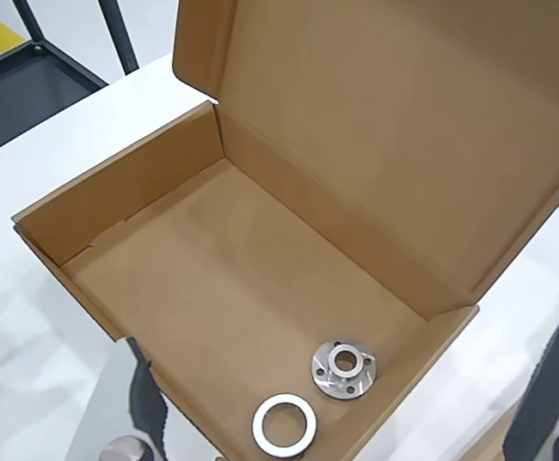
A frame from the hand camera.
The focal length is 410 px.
<question>Checking: how far is point [391, 404] from my camera right now?</question>
<answer>Approximately 256 mm.</answer>
<question>How far apart are point [526, 304] and point [341, 303] in real space, point to point?</question>
<answer>Approximately 191 mm.</answer>
<question>How far away does point [30, 304] sit from the point where this was shot?</question>
<answer>Approximately 396 mm.</answer>
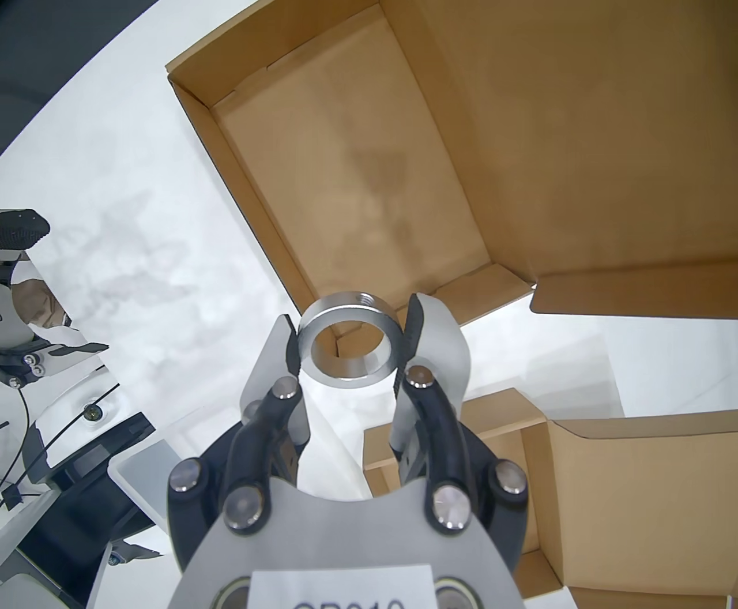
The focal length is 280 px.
<question>Checking: how far is point [366, 16] from my camera right now?</question>
<answer>Approximately 259 mm.</answer>
<question>How far apart are point [140, 183] and point [259, 330] in real space, point to point?</question>
<answer>Approximately 221 mm.</answer>
<question>How far away does point [259, 330] sit from the point where this was shot?</question>
<answer>Approximately 343 mm.</answer>
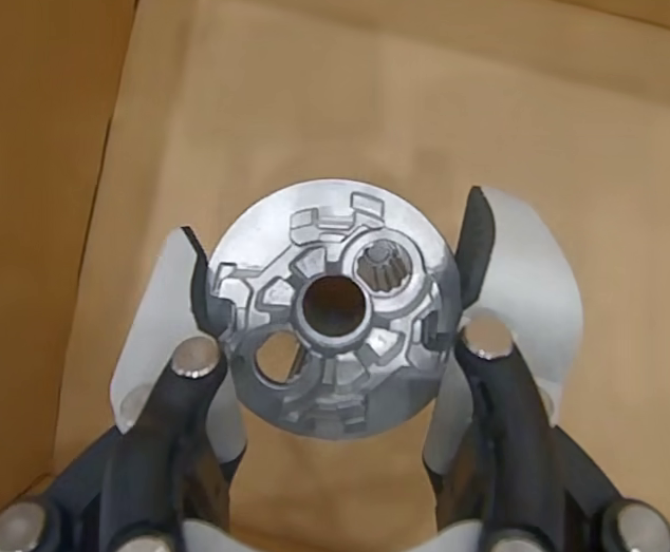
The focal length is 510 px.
<question>Checking: how far is point [0, 231] from my camera right now?</question>
<answer>Approximately 131 mm.</answer>
<question>How far apart are point [6, 248] and point [656, 382] in real space, point to point?</question>
<answer>Approximately 204 mm.</answer>
<question>How far away does point [656, 382] sit from the point where this was shot?</question>
<answer>Approximately 172 mm.</answer>
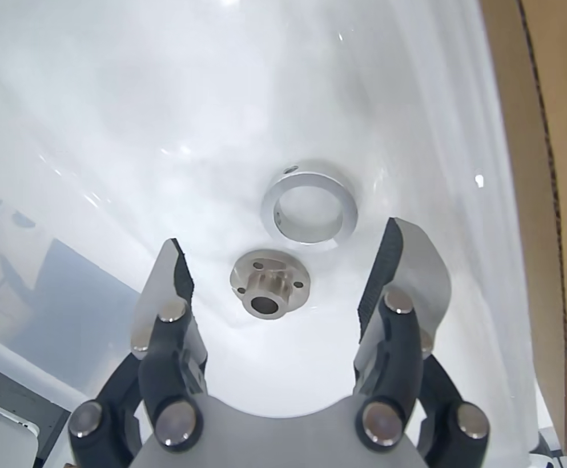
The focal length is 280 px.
<question>Checking: how far is point [23, 256] from my camera right now?</question>
<answer>Approximately 243 mm.</answer>
<question>How far apart are point [373, 252] and point [230, 322] in real space, point to point?</question>
<answer>Approximately 148 mm.</answer>
<question>How far away does point [230, 322] sit from the point where this was shot?</question>
<answer>Approximately 252 mm.</answer>
